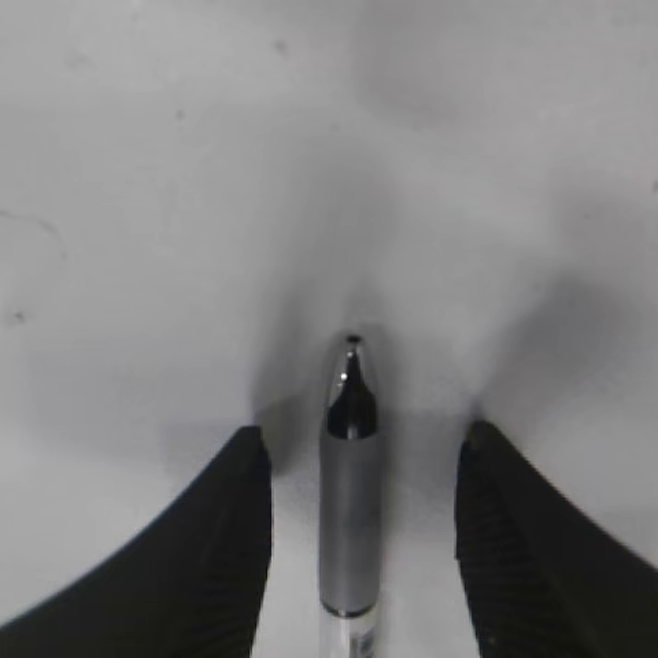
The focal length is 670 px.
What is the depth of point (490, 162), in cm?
9.8
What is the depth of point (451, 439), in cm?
12.0
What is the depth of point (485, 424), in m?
0.115
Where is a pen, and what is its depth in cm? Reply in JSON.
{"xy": [351, 446], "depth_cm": 11.2}
